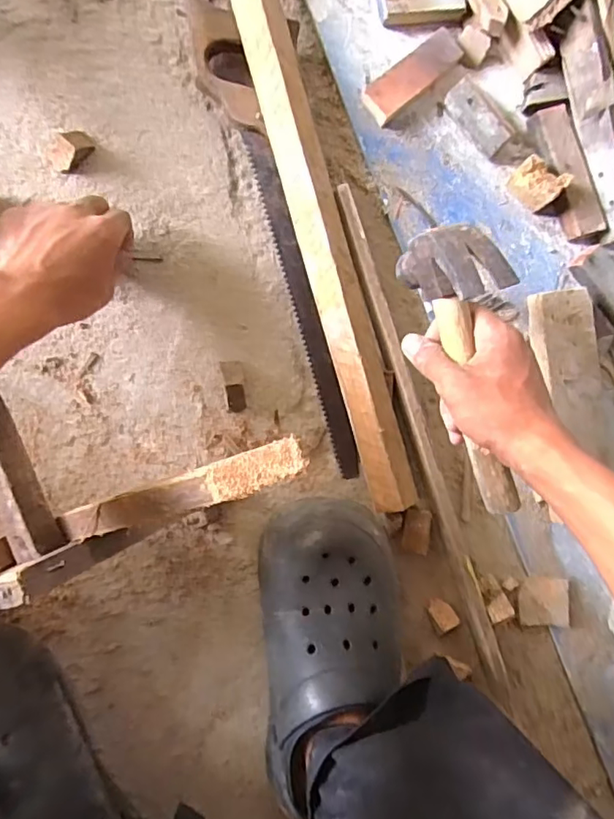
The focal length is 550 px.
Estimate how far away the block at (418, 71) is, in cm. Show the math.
Edges: (367, 110), (455, 38)
True span parallel to the image plane ≈ 10.5 cm
Span in the image = √((455 − 367)² + (110 − 38)²) = 114 px
Distance = focal length × true span / span in the image = 550 × 10.5 / 114 = 50.7 cm
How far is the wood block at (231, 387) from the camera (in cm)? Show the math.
Edges: (230, 361), (239, 412)
True span parallel to the image plane ≈ 4.5 cm
Span in the image = √((239 − 230)² + (412 − 361)²) = 52 px
Distance = focal length × true span / span in the image = 550 × 4.5 / 52 = 47.6 cm
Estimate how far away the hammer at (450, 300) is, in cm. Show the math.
Edges: (415, 236), (519, 508)
True span parallel to the image plane ≈ 21.0 cm
Span in the image = √((519 − 415)² + (508 − 236)²) = 291 px
Distance = focal length × true span / span in the image = 550 × 21.0 / 291 = 39.7 cm
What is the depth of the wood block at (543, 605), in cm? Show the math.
Edges: (517, 602), (569, 602)
True span parallel to the image plane ≈ 5.0 cm
Span in the image = 569 − 517 = 52 px
Distance = focal length × true span / span in the image = 550 × 5.0 / 52 = 52.9 cm
